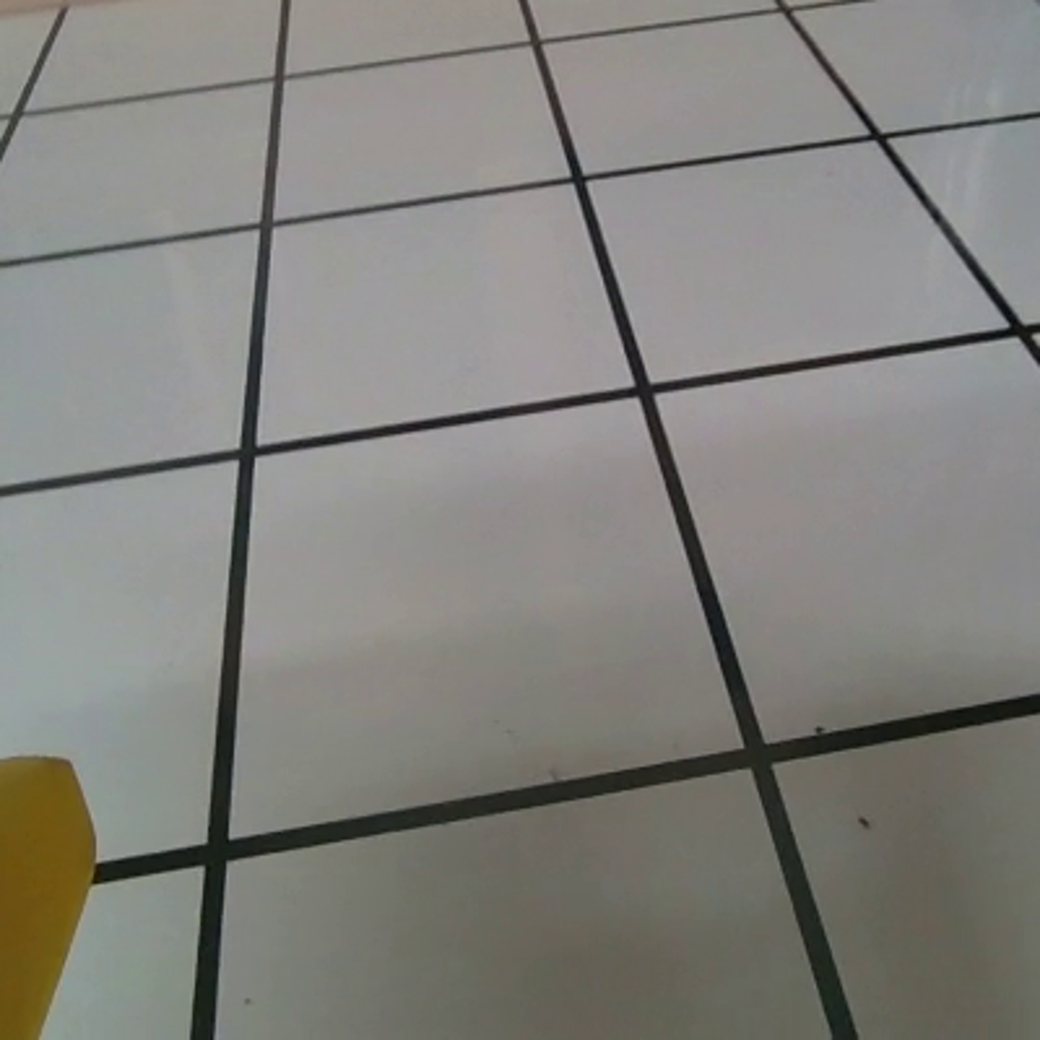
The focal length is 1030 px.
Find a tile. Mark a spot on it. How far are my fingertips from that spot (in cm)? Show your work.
Where the fingertips would meet: pixel (583, 805), depth ≈ 9.3 cm
Tile: pixel (622, 916), depth ≈ 17.2 cm
Forward = object depth − fingertip depth = 17.2 − 9.3 = 7.9 cm
Right of the fingertips ≈ 0.8 cm
Down from the fingertips ≈ 4.8 cm
Total distance = √(forward² + right² + down²) = √(7.9² + 0.8² + 4.8²) = 9.3 cm
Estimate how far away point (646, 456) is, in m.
0.244
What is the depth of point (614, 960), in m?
0.167
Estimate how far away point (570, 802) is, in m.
0.186
